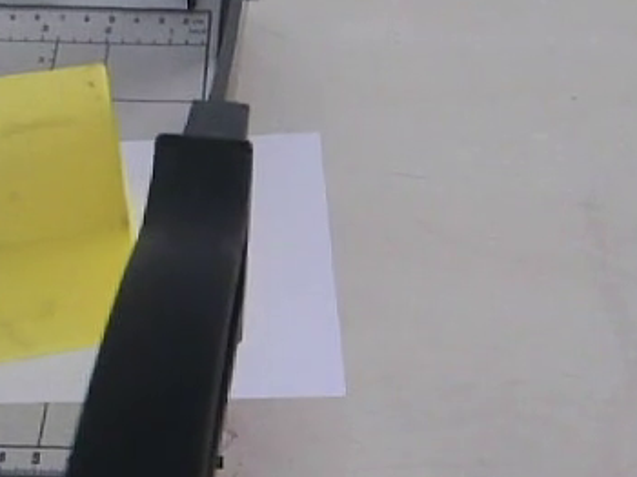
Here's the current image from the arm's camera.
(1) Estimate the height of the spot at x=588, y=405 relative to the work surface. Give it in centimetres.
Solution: It's 0.0 cm up.
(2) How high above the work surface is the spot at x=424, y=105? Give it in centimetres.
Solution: It's 0.0 cm up.
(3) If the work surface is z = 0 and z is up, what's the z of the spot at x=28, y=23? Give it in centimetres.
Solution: It's 3.7 cm up.
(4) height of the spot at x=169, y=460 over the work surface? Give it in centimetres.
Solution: It's 17.8 cm up.
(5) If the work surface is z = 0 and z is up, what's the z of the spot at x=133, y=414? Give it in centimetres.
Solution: Its height is 17.7 cm.
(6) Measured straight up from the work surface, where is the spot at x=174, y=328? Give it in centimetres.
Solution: It's 17.0 cm up.
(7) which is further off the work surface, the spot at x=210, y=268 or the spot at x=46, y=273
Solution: It's the spot at x=210, y=268.
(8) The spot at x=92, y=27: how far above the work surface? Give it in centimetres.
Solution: It's 3.6 cm up.
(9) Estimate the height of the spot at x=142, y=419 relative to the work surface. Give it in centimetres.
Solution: Its height is 17.7 cm.
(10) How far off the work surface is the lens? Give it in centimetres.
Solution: It's 28.2 cm up.
